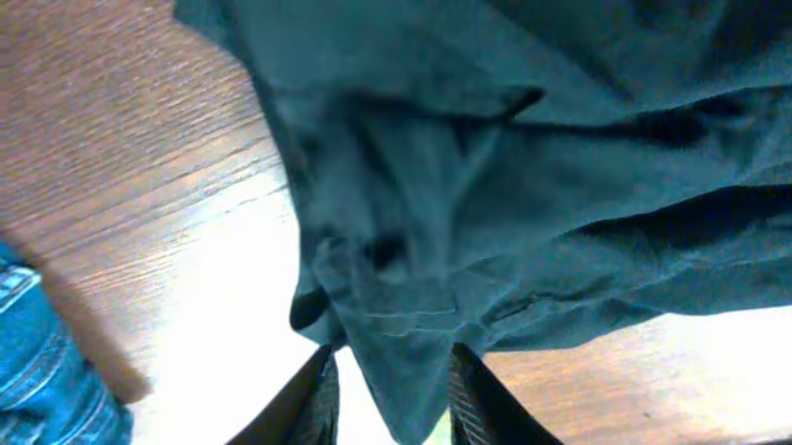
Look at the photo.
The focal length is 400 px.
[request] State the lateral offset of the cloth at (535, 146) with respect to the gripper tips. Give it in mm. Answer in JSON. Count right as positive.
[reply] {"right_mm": 46}
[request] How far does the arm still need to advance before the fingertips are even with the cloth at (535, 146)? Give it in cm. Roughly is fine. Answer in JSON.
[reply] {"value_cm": 6}
